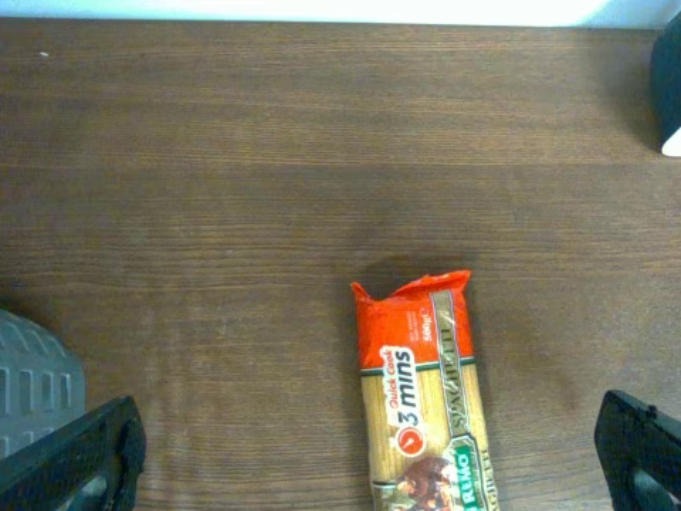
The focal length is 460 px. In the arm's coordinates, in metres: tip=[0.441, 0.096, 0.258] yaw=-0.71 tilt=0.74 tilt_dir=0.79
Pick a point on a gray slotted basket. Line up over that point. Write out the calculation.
Gray slotted basket: pixel (0, 378)
Going straight down, the gripper lands at: (350, 396)
Gap right in the image ≈ -0.180 m
Gap up in the image ≈ 0.010 m
Image right, in the arm's axes = (cos(yaw), sin(yaw)) = (cos(-0.71), sin(-0.71)) = (0.758, -0.652)
Image up, in the arm's axes = (-sin(yaw), cos(yaw)) = (0.652, 0.758)
Move = gap right × image right + gap up × image up = -0.180 × (0.758, -0.652) + 0.010 × (0.652, 0.758) = (-0.130, 0.125) m
Goal = tip + move = (0.441, 0.096) + (-0.130, 0.125) = (0.311, 0.221) m
Length of the move = √((-0.130)² + 0.125²) = 0.180 m
Already lined up (within 0.02 m)? 0.180 ≥ 0.02, so no
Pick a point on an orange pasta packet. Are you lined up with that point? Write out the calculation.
Orange pasta packet: pixel (430, 462)
Going straight down, the gripper lands at: (350, 396)
Gap right in the image ≈ 0.054 m
Gap up in the image ≈ -0.042 m
Image right, in the arm's axes = (cos(yaw), sin(yaw)) = (cos(-0.71), sin(-0.71)) = (0.758, -0.652)
Image up, in the arm's axes = (-sin(yaw), cos(yaw)) = (0.652, 0.758)
Move = gap right × image right + gap up × image up = 0.054 × (0.758, -0.652) + (-0.042) × (0.652, 0.758) = (0.014, -0.067) m
Goal = tip + move = (0.441, 0.096) + (0.014, -0.067) = (0.455, 0.029) m
Length of the move = √(0.014² + (-0.067)²) = 0.068 m
Lined up (within 0.02 m)? 0.068 ≥ 0.02, so no
